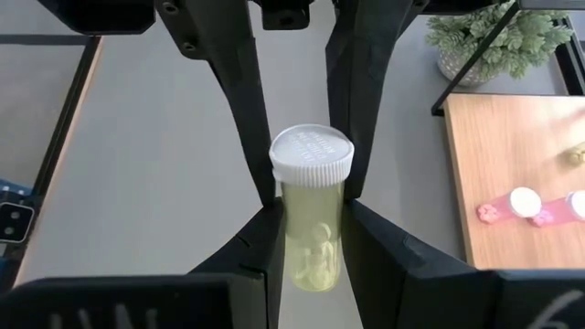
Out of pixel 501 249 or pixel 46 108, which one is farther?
pixel 46 108

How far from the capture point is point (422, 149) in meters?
0.399

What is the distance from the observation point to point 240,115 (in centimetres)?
9.3

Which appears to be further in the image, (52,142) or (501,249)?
(52,142)

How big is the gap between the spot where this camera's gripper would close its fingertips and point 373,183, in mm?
293

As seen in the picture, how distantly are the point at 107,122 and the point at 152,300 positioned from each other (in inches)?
18.59

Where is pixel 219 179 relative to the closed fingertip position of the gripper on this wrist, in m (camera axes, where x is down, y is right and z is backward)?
(0.000, -0.102, -0.284)

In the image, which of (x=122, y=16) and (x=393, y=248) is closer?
(x=393, y=248)

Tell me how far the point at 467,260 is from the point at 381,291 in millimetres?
307

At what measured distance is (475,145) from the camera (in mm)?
351

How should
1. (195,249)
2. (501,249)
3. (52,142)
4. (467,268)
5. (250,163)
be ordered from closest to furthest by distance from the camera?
(467,268) < (250,163) < (501,249) < (195,249) < (52,142)

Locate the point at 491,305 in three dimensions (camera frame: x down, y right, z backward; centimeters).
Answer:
(1.9, 2.7, -3.9)

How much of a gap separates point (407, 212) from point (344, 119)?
1.013 feet

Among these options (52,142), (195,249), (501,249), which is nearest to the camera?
(501,249)

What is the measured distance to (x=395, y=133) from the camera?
40.8cm

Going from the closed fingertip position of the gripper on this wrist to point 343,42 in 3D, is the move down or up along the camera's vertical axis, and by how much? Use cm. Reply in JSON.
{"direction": "up", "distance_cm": 6.3}

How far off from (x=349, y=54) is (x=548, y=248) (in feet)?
1.143

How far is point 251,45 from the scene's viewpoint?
9.2cm

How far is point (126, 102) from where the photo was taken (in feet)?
1.441

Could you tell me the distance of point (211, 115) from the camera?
42.7 centimetres

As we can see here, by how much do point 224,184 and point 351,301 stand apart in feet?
0.692

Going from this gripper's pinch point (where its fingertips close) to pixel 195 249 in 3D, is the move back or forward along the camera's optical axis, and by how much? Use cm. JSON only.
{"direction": "forward", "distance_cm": 25.3}

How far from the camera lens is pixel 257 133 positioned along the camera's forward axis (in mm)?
94

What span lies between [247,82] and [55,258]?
411mm

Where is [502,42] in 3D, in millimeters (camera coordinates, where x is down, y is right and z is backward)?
(-135, 235, -322)

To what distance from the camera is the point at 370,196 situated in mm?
379

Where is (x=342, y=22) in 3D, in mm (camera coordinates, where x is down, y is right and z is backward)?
(-53, 20, -109)
